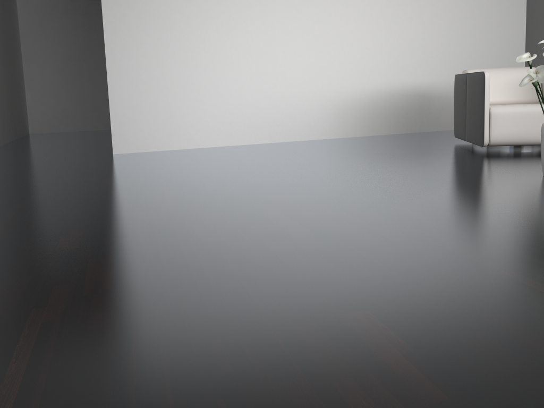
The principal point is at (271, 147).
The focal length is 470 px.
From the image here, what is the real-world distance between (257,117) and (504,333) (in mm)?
4178

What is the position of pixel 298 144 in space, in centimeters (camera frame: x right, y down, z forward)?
(28, -3, 491)

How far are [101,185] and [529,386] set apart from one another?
2684 millimetres

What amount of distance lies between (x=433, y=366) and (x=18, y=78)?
8032 mm

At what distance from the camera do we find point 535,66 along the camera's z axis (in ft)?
25.1

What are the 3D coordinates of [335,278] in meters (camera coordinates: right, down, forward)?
(0.19, 0.39, 1.38)

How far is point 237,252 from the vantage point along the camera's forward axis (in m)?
1.64

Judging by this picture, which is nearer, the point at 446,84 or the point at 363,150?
the point at 363,150

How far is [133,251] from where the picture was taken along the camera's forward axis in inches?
66.8

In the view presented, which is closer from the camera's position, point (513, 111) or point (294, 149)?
point (513, 111)

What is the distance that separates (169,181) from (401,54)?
362cm

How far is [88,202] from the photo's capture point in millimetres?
2533

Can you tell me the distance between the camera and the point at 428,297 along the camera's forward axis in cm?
123

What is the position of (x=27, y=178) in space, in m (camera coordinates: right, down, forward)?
(-1.77, 0.22, 3.38)

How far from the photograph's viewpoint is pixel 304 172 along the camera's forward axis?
10.5ft

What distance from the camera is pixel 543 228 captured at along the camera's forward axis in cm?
178

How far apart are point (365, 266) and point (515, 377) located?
0.61 metres

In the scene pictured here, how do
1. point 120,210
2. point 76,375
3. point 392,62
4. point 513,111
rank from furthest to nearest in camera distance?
point 392,62
point 513,111
point 120,210
point 76,375

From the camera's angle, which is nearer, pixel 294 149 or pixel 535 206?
pixel 535 206

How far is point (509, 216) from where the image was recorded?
1.96 m

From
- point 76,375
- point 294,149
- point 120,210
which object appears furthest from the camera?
point 294,149

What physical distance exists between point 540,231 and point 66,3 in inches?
323

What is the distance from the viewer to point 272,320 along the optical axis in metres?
1.14
